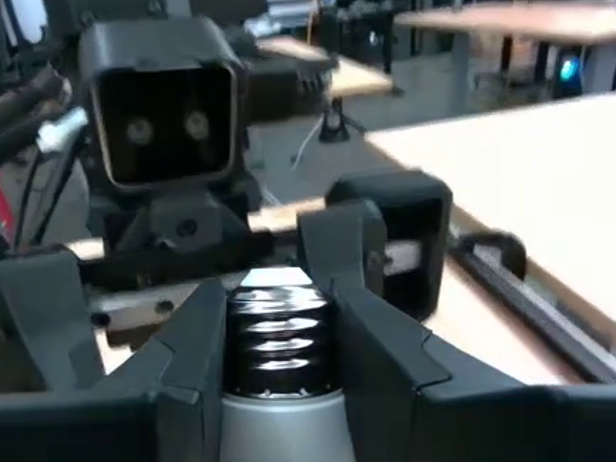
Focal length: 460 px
Query: Pick the nearer of the point at (524,64) and the point at (168,3).
Result: the point at (168,3)
Query: Find the depth of the point at (50,378). Use m.
Result: roughly 0.106 m
Query: If I'm looking through this camera, how far away is the point at (426,448)? Use m.
Result: roughly 0.064 m
Query: camera distance: the point at (585,88) less than the point at (167,16)? True or false?
Result: false
Query: Give an estimate of the distance between the point at (524,64) and the point at (50,378). Use m.
Result: roughly 4.068 m
